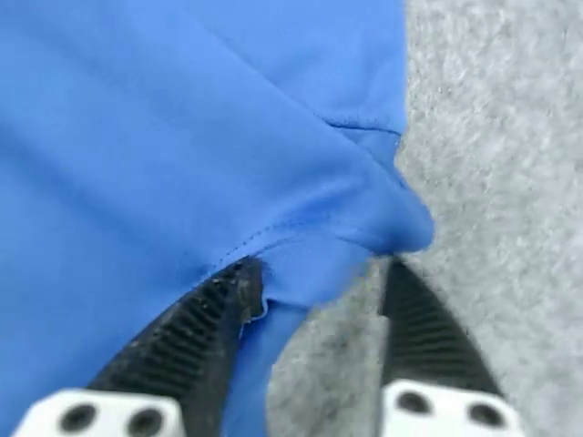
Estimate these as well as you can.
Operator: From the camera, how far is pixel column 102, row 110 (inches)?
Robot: 4.7 in
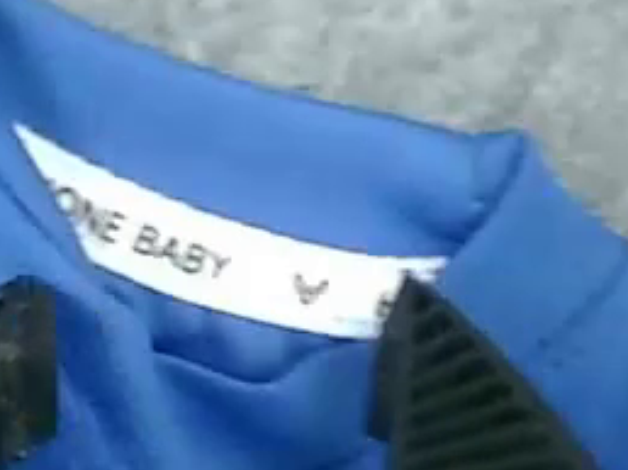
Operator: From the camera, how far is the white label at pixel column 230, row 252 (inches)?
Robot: 5.4 in
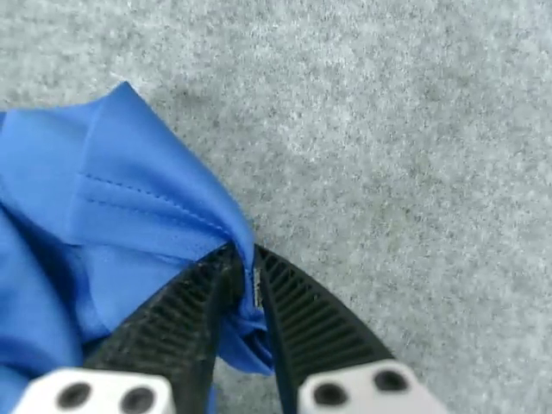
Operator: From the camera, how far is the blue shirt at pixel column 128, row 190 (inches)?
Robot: 5.1 in
